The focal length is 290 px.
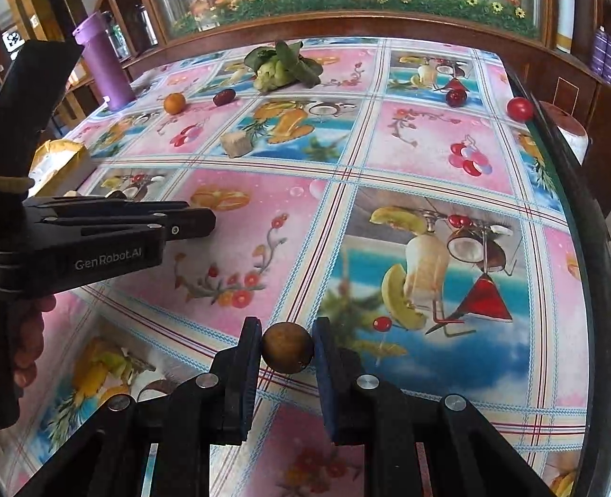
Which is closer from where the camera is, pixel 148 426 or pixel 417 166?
pixel 148 426

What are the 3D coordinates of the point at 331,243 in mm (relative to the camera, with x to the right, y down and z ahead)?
(15, -3, 175)

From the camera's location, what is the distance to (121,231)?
10.2cm

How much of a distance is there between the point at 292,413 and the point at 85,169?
0.357m

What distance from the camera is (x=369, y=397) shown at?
0.238 ft

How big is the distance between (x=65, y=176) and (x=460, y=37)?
1.233 metres

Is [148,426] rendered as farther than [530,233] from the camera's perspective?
No

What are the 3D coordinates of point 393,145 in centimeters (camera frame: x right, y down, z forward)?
(7.5, -8.6, 22.8)

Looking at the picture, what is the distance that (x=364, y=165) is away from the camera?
0.215 metres

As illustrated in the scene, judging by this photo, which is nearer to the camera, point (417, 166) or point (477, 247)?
point (477, 247)

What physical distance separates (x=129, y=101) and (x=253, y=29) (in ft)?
2.780

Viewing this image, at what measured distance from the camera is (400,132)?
0.785 ft

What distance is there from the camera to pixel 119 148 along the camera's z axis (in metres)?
0.317

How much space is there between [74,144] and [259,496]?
43.8 cm

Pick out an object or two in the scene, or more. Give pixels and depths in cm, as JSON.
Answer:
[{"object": "small brown round fruit", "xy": [288, 347], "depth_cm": 10.7}]

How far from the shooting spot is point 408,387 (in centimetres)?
11.8

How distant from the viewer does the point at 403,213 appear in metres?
0.181

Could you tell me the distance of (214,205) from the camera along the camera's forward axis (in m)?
0.210
